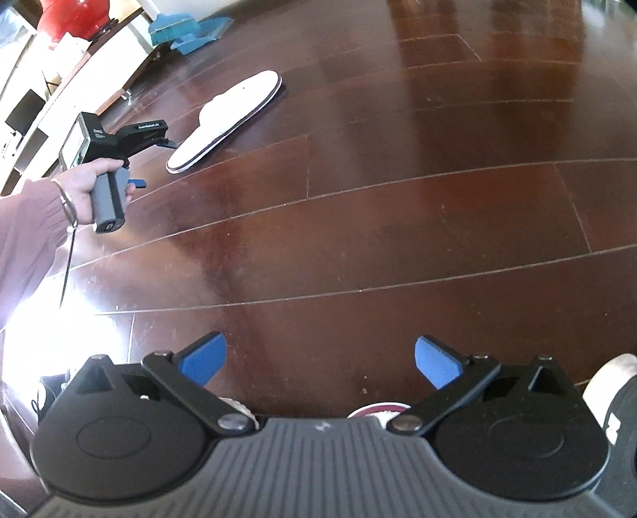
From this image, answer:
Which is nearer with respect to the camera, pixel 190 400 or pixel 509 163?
pixel 190 400

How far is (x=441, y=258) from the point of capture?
1.208ft

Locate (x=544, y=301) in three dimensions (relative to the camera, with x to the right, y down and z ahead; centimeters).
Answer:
(28.3, 3.6, 30.0)

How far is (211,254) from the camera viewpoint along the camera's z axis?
50.6 cm

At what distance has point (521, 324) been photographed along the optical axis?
303mm

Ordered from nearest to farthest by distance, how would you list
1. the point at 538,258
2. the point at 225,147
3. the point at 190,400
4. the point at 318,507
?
1. the point at 318,507
2. the point at 190,400
3. the point at 538,258
4. the point at 225,147

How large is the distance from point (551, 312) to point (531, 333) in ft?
0.136

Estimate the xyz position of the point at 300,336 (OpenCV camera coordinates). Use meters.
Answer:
(-0.029, 0.086, 0.399)

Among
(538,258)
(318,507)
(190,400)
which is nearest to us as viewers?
(318,507)

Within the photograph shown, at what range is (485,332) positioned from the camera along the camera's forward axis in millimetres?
317

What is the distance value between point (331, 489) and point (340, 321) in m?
0.348

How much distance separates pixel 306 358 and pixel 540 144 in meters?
0.508

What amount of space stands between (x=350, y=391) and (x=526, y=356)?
0.226 metres

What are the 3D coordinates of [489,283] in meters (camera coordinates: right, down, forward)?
(0.214, 0.014, 0.335)

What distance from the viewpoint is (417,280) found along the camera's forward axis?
37.0 centimetres

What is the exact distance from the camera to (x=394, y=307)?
1.211 ft

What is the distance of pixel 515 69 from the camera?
0.429 metres

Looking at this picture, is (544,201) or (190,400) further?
(544,201)

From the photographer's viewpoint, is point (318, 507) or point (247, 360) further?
point (247, 360)

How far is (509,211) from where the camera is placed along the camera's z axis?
13.91 inches

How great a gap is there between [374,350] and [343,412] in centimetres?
8.9

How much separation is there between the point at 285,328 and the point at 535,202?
0.411 meters

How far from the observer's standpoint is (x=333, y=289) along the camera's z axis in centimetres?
40.6
